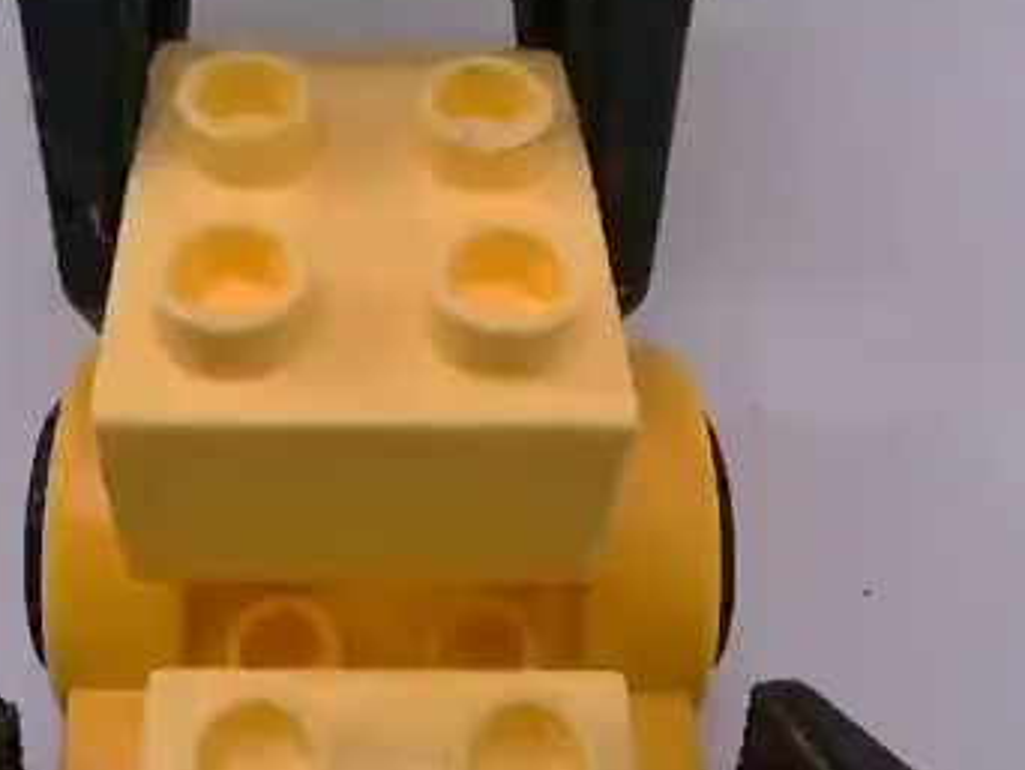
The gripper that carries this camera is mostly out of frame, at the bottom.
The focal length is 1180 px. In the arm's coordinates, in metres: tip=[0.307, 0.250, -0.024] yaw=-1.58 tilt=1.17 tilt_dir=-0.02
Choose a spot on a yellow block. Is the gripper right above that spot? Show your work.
Yellow block: at (367, 373)
Going straight down, the gripper lands at: (395, 759)
Offset right in the picture ≈ -0.002 m
Offset up in the picture ≈ 0.009 m
Picture right, in the arm's axes = (cos(yaw), sin(yaw)) = (cos(-1.58), sin(-1.58)) = (-0.009, -1.000)
Picture up, in the arm's axes = (-sin(yaw), cos(yaw)) = (1.000, -0.009)
Move = offset right * picture right + offset up * picture up = -0.002 * (-0.009, -1.000) + 0.009 * (1.000, -0.009) = (0.009, 0.002) m
Goal = tip + move = (0.307, 0.250) + (0.009, 0.002) = (0.316, 0.252) m
Distance to move = sqrt(0.009^2 + 0.002^2) = 0.009 m
Lined up (within 0.02 m)? 0.009 < 0.02, so yes
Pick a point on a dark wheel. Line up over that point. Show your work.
Dark wheel: at (40, 471)
Going straight down, the gripper lands at: (395, 759)
Offset right in the picture ≈ -0.029 m
Offset up in the picture ≈ 0.020 m
Picture right, in the arm's axes = (cos(yaw), sin(yaw)) = (cos(-1.58), sin(-1.58)) = (-0.009, -1.000)
Picture up, in the arm's axes = (-sin(yaw), cos(yaw)) = (1.000, -0.009)
Move = offset right * picture right + offset up * picture up = -0.029 * (-0.009, -1.000) + 0.020 * (1.000, -0.009) = (0.020, 0.029) m
Goal = tip + move = (0.307, 0.250) + (0.020, 0.029) = (0.327, 0.279) m
Distance to move = sqrt(0.020^2 + 0.029^2) = 0.035 m
Lined up before the move (within 0.02 m)? 0.035 >= 0.02, so no
